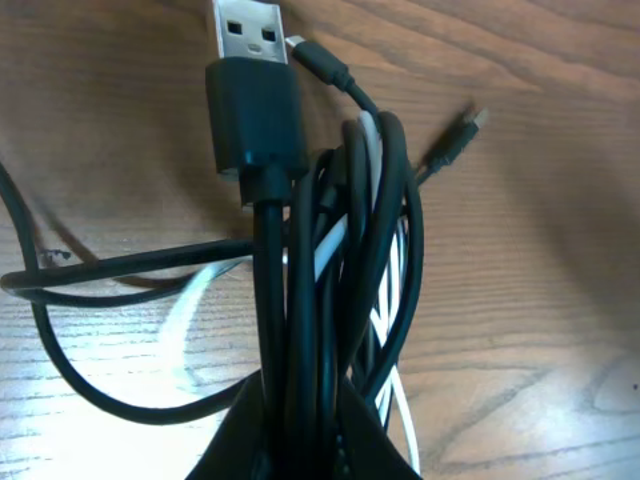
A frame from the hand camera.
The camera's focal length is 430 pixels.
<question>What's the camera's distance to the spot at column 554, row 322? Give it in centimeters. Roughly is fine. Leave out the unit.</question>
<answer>30</answer>
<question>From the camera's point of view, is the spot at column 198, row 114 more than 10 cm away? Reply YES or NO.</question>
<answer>YES</answer>
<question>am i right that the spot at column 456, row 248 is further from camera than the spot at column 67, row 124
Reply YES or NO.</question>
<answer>YES</answer>
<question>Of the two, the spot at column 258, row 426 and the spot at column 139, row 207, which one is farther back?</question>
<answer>spot at column 139, row 207</answer>
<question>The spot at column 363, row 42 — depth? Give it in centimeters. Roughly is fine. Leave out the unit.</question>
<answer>22</answer>
